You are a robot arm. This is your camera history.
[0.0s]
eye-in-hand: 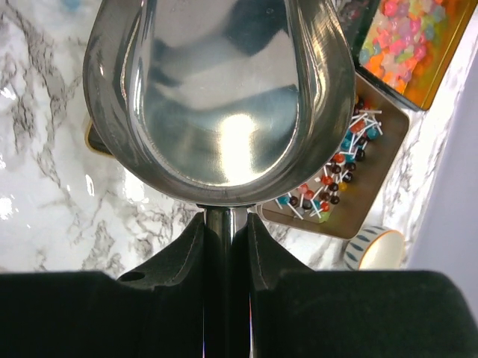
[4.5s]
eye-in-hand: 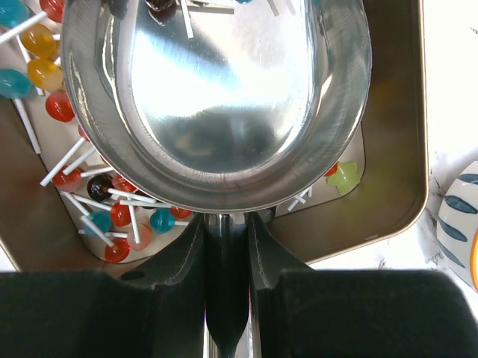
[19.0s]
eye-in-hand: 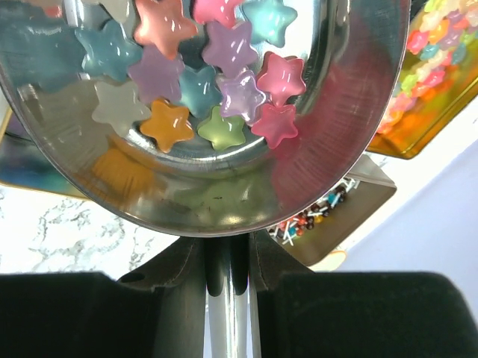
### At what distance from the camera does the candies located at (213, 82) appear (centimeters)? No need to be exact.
~10 cm.

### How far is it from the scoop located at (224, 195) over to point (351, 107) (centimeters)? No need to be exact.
~6 cm.

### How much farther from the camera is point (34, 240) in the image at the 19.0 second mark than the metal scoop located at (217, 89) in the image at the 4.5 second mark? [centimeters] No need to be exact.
13 cm.

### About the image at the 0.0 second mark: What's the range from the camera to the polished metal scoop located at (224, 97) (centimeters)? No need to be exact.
~15 cm.

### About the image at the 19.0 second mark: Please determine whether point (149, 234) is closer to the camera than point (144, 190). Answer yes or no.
No.

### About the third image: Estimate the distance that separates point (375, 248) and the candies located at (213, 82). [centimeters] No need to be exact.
~67 cm.

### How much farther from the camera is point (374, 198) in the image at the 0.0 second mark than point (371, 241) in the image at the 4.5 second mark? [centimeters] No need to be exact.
25 cm.

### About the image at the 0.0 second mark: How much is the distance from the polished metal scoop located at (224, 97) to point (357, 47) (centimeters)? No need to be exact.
~22 cm.

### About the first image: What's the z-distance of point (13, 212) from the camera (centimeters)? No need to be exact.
~25 cm.

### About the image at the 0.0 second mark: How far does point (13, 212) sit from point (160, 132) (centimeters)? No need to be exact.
~19 cm.

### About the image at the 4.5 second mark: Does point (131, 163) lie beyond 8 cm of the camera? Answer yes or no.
Yes.

